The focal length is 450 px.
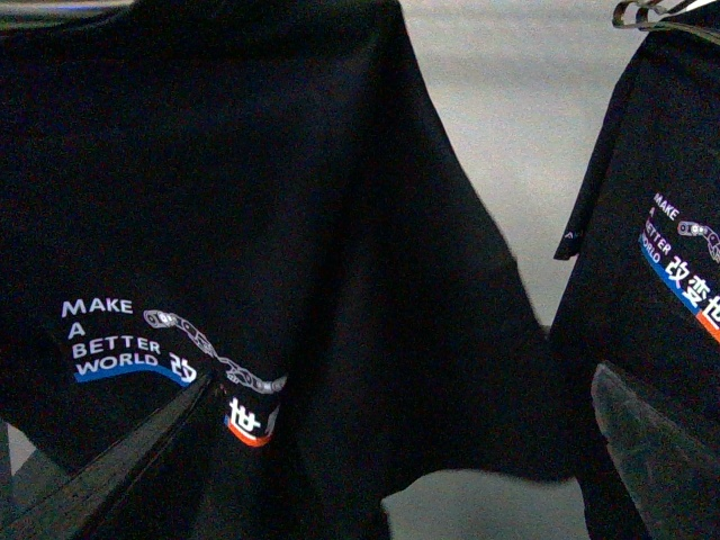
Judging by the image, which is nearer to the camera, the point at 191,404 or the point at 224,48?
the point at 191,404

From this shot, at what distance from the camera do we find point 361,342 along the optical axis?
0.729 feet

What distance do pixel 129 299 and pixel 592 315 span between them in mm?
616

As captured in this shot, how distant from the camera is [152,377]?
336 millimetres

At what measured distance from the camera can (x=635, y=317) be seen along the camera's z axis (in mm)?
592

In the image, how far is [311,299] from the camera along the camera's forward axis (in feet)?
0.69

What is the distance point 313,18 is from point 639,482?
0.17 meters

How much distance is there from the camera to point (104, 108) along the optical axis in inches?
7.29

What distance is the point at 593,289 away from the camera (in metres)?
0.65

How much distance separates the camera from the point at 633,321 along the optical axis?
59.5cm

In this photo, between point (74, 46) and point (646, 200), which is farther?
point (646, 200)

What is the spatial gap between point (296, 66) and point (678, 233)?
52.7cm

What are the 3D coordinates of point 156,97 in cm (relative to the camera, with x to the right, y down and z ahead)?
(-8.2, -7.1, 17.8)

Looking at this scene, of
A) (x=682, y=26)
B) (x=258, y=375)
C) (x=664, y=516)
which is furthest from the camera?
(x=682, y=26)

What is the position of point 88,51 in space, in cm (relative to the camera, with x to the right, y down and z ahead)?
(-10.7, -8.8, 17.4)

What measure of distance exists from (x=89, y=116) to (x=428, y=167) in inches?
5.67

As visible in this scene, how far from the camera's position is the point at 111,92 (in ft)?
0.60

